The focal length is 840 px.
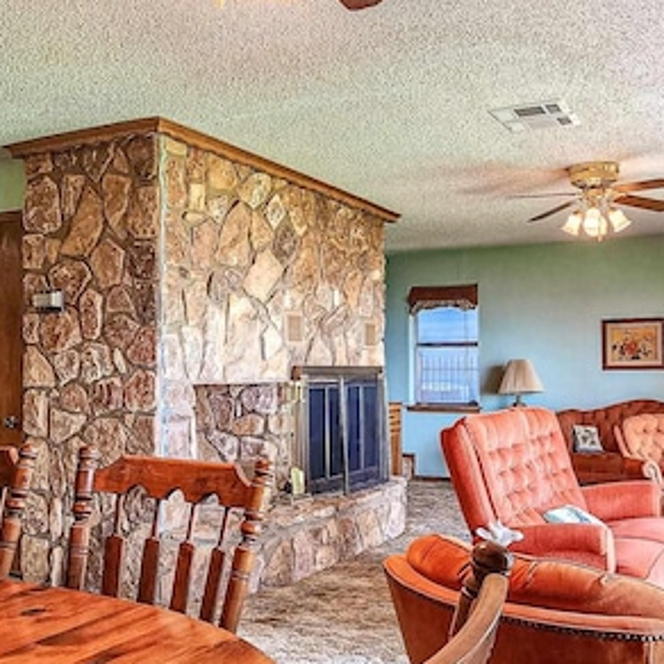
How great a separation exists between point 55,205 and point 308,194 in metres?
1.71

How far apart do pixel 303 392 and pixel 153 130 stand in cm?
187

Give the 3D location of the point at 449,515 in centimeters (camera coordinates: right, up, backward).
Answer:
(99, -154, -694)

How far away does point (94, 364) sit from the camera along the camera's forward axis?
452cm

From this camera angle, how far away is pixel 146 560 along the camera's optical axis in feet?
6.00

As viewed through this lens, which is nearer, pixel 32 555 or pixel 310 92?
pixel 310 92

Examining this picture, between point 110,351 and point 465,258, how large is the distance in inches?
203

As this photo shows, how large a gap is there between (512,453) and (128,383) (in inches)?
78.7

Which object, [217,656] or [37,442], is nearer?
[217,656]

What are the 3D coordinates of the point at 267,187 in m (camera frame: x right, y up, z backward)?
(-0.40, 0.89, -5.25)

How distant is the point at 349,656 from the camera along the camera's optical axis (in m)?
3.48

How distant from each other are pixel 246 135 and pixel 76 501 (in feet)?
9.98

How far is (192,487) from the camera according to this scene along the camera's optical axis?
190cm

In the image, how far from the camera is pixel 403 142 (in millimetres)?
4692

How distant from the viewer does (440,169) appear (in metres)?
5.31

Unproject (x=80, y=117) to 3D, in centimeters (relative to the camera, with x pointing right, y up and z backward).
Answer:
(-125, 107, -427)

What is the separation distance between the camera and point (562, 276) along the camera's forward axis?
27.4ft

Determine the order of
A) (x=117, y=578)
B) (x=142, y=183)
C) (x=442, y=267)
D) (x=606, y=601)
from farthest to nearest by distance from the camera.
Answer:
1. (x=442, y=267)
2. (x=142, y=183)
3. (x=117, y=578)
4. (x=606, y=601)

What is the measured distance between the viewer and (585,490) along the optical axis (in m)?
4.69

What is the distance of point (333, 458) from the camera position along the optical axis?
5.59 metres

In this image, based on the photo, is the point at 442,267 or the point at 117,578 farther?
the point at 442,267

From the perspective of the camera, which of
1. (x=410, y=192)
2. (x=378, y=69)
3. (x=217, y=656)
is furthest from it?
(x=410, y=192)

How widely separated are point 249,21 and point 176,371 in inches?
77.0
